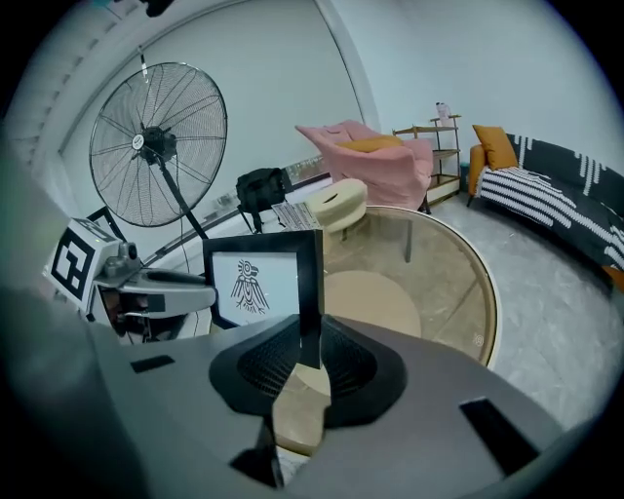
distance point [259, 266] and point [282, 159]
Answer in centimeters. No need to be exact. about 125 cm
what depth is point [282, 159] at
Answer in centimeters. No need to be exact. about 112 cm
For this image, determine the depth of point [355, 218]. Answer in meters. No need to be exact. about 0.39 m
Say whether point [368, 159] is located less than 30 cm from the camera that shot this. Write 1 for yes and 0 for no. 0
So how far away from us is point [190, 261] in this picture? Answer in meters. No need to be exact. about 1.12 m
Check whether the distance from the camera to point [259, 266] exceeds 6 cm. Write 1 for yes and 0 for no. 1
